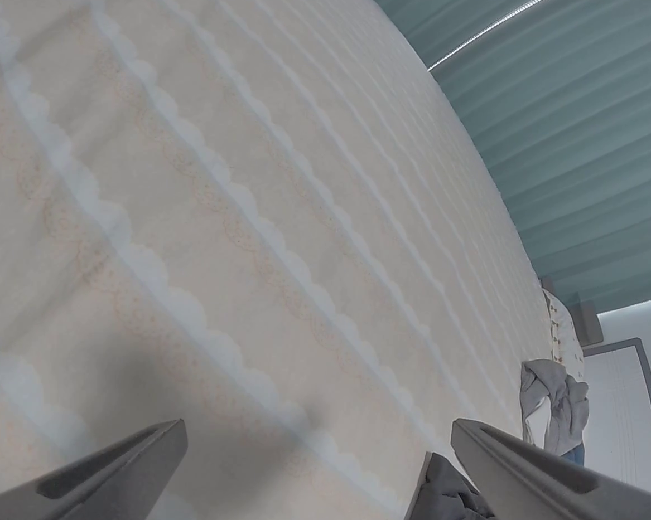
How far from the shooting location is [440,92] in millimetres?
1026

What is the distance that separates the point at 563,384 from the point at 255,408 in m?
0.703

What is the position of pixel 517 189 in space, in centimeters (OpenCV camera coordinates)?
(101.2, -38.9, 136.0)

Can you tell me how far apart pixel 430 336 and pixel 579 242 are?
165.2cm

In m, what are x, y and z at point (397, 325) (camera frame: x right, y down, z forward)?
(0.065, 0.058, 0.253)

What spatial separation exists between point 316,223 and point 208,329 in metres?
0.118

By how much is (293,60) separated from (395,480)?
0.421 meters

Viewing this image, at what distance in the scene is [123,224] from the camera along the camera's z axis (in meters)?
0.126

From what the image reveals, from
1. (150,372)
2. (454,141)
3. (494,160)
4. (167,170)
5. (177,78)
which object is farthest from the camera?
(494,160)

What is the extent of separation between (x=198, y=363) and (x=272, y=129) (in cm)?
18.6

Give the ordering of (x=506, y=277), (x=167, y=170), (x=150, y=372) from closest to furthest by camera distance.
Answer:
(x=150, y=372) → (x=167, y=170) → (x=506, y=277)

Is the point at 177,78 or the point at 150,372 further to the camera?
the point at 177,78

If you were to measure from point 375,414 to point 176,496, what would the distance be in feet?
0.483

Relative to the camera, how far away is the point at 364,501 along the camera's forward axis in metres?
0.162

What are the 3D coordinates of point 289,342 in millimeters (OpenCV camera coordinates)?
(-22, 50, 170)

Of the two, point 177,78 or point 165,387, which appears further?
point 177,78

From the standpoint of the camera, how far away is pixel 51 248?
9.8 cm

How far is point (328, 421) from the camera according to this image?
16.8cm

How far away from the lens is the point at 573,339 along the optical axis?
99.3 centimetres

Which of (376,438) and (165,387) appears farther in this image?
(376,438)

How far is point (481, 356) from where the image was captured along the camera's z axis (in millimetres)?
375

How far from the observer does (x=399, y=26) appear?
4.009ft

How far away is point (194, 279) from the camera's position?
0.470 ft
